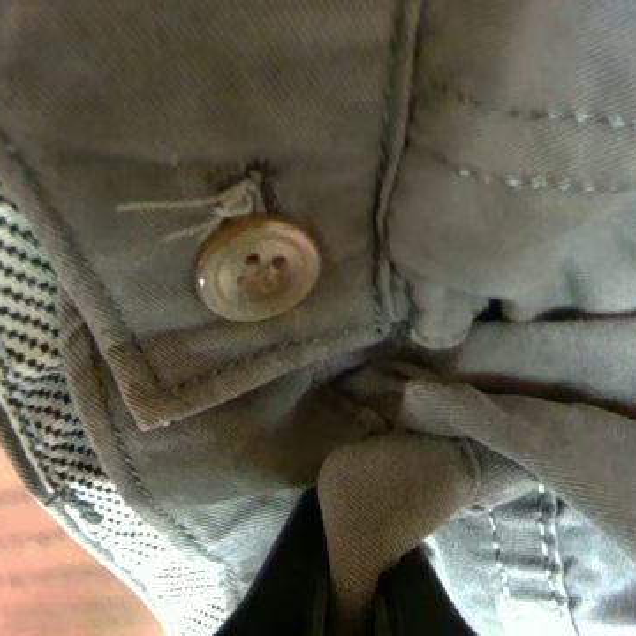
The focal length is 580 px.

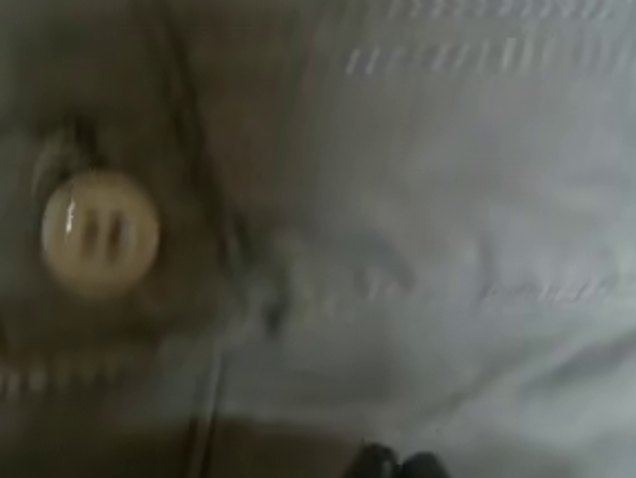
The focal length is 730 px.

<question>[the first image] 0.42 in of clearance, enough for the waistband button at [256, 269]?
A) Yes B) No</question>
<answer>B</answer>
